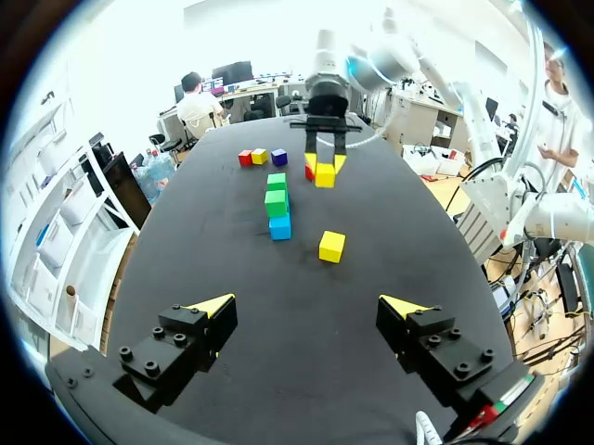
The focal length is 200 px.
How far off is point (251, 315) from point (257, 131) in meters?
0.651

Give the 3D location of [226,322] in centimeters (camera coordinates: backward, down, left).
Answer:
(-9.0, 5.1, 4.3)

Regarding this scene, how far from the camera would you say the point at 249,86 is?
82.77 inches

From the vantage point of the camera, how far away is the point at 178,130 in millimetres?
2264

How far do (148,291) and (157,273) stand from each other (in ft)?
0.128

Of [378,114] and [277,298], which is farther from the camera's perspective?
[378,114]

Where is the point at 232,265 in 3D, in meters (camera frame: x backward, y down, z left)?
(-0.281, 0.060, 0.113)

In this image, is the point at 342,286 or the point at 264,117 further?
the point at 264,117

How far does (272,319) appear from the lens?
226 millimetres

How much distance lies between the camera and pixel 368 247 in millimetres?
295

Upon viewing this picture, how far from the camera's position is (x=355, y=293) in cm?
24.6

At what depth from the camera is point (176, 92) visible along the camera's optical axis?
85.19 inches

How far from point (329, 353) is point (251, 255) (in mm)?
183

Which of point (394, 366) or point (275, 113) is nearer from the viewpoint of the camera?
point (394, 366)

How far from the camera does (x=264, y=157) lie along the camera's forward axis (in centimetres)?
47.6

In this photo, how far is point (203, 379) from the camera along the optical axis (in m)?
0.162

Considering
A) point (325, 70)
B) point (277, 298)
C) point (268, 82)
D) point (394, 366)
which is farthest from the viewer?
point (268, 82)

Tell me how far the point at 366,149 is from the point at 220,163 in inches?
16.69

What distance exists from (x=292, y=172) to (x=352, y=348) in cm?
37.6

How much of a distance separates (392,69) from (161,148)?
259.7cm

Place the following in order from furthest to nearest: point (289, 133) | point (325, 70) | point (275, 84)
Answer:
point (275, 84) > point (289, 133) > point (325, 70)

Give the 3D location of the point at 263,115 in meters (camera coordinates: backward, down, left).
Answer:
(-2.204, -1.450, 0.558)

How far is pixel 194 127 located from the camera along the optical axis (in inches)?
67.39
